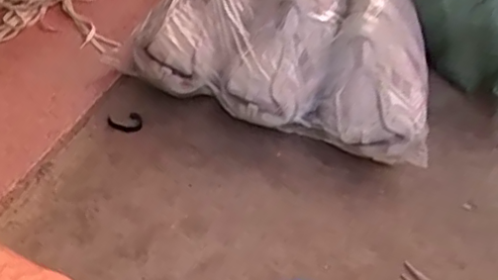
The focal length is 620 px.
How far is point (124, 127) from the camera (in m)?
1.01
